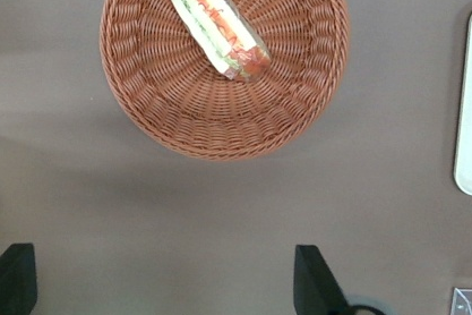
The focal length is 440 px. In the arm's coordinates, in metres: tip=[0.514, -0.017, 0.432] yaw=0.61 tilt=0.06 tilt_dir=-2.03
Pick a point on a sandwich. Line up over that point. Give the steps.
Sandwich: at (220, 23)
Where the gripper would land: (206, 87)
Error right in the image ≈ 0.019 m
Error up in the image ≈ 0.083 m
Image right, in the arm's axes = (cos(yaw), sin(yaw)) = (cos(0.61), sin(0.61)) = (0.820, 0.573)
Image up, in the arm's axes = (-sin(yaw), cos(yaw)) = (-0.573, 0.820)
Move = error right × image right + error up × image up = 0.019 × (0.820, 0.573) + 0.083 × (-0.573, 0.820) = (-0.032, 0.079) m
Goal = tip + move = (0.514, -0.017) + (-0.032, 0.079) = (0.482, 0.062) m
Length of the move = √((-0.032)² + 0.079²) = 0.085 m
Lined up to begin with (within 0.02 m)? 0.085 ≥ 0.02, so no
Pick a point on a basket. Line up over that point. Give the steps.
Basket: at (143, 82)
Where the gripper would land: (206, 87)
Error right in the image ≈ -0.081 m
Error up in the image ≈ 0.009 m
Image right, in the arm's axes = (cos(yaw), sin(yaw)) = (cos(0.61), sin(0.61)) = (0.820, 0.573)
Image up, in the arm's axes = (-sin(yaw), cos(yaw)) = (-0.573, 0.820)
Move = error right × image right + error up × image up = -0.081 × (0.820, 0.573) + 0.009 × (-0.573, 0.820) = (-0.072, -0.039) m
Goal = tip + move = (0.514, -0.017) + (-0.072, -0.039) = (0.442, -0.056) m
Length of the move = √((-0.072)² + (-0.039)²) = 0.082 m
Lined up to begin with (within 0.02 m)? 0.082 ≥ 0.02, so no
